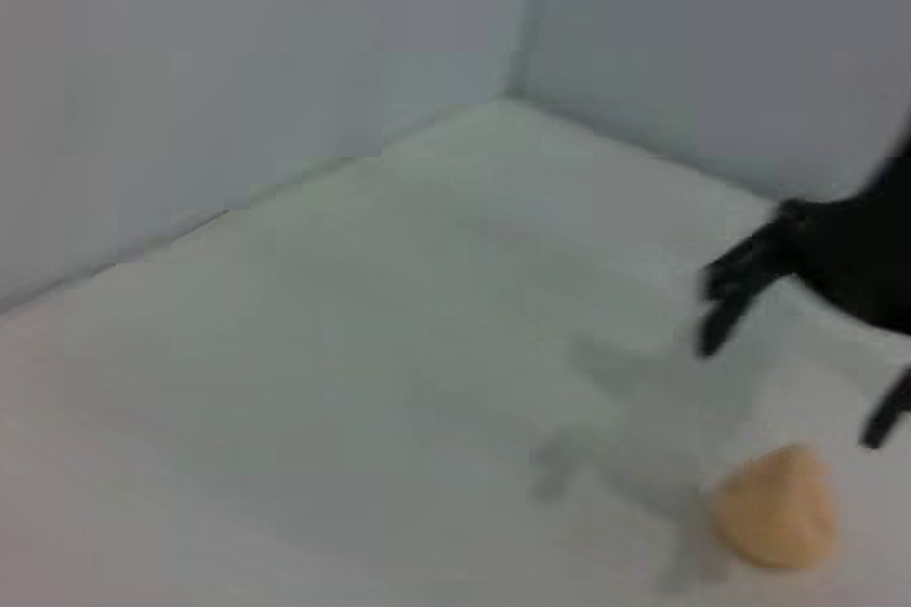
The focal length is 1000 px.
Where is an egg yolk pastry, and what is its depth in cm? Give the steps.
Location: (777, 510)
Edges: (773, 452), (773, 568)
Size in pixels = 568 - 452 = 116 px
Actual size ≈ 5.2 cm
Distance from the camera = focal length × actual size / size in pixels = 1000 × 5.2 / 116 = 44.8 cm
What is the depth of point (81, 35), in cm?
44.0
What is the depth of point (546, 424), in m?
0.521
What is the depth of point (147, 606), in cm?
36.8
